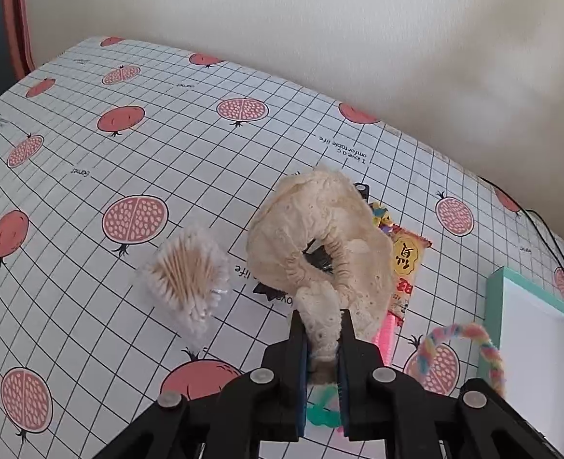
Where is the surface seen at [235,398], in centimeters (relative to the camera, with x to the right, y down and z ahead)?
(-1.3, 4.4, 6.9)

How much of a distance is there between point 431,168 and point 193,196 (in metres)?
0.328

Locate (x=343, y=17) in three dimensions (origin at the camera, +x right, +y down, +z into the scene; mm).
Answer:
(89, -353, 394)

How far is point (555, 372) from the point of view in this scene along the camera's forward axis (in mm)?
226

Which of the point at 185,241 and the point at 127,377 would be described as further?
the point at 185,241

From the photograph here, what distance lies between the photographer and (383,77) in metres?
0.440

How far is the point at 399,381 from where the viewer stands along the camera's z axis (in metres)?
0.070

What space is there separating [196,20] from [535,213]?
0.789 meters

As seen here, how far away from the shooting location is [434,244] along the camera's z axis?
0.313 metres

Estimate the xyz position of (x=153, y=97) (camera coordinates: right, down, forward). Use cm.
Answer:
(-19.8, -19.7, 38.7)

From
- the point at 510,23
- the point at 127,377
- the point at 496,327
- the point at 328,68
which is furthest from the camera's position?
the point at 328,68

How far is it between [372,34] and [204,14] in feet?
1.120

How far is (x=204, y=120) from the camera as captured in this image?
0.370 metres

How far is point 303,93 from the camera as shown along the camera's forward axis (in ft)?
1.436

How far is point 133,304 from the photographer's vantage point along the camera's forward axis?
22.9 centimetres

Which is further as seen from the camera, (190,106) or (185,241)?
(190,106)

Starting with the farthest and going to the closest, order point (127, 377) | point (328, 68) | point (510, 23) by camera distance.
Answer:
point (328, 68) → point (510, 23) → point (127, 377)

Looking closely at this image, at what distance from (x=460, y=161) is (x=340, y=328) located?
50.7cm

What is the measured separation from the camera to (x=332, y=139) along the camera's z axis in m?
0.385

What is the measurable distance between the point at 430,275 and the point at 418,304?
4.1 cm

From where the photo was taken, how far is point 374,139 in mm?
402

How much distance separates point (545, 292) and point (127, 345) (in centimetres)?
47.3

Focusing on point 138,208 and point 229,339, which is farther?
point 138,208
